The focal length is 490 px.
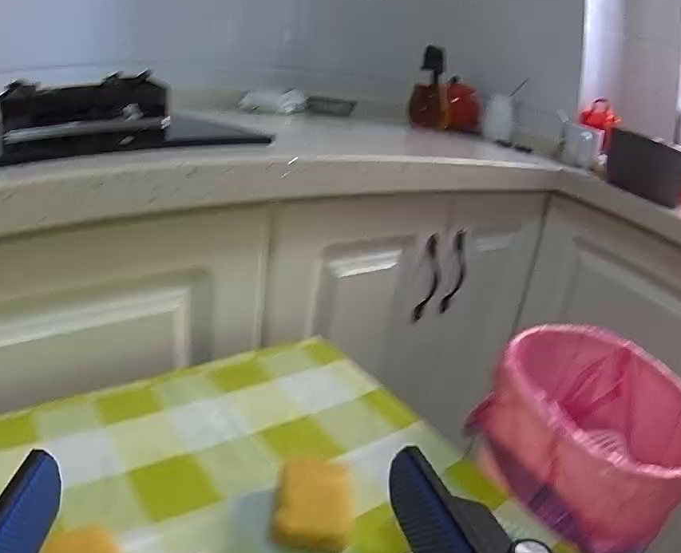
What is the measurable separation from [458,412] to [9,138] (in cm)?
90.1

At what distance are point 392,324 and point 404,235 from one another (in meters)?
0.132

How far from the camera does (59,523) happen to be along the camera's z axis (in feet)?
0.854

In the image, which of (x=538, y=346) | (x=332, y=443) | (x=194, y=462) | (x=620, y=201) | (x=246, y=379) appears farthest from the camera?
(x=620, y=201)

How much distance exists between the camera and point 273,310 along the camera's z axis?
0.537m

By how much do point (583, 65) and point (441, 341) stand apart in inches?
28.02

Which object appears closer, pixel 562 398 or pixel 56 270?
pixel 56 270

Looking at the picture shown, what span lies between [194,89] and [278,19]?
0.864ft

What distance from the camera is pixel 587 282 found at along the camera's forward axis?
820 millimetres

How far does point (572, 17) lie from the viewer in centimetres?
91.7

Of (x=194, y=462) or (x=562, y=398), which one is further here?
(x=562, y=398)

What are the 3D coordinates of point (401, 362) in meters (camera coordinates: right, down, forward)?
(0.094, 0.128, 0.740)

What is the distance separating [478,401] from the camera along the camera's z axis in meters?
1.000

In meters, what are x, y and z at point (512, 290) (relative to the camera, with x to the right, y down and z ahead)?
(0.329, 0.019, 0.899)

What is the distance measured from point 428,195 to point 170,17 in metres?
0.640

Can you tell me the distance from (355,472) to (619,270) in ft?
2.132

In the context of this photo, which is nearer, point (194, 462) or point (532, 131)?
point (194, 462)

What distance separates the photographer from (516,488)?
0.371m

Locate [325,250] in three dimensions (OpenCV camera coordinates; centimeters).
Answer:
(-1.7, -2.9, 55.4)

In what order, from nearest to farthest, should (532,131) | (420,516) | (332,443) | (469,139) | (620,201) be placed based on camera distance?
1. (420,516)
2. (332,443)
3. (620,201)
4. (469,139)
5. (532,131)

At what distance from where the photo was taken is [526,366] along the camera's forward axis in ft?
1.639

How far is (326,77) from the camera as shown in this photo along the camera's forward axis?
1.142m

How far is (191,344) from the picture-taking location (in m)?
0.484
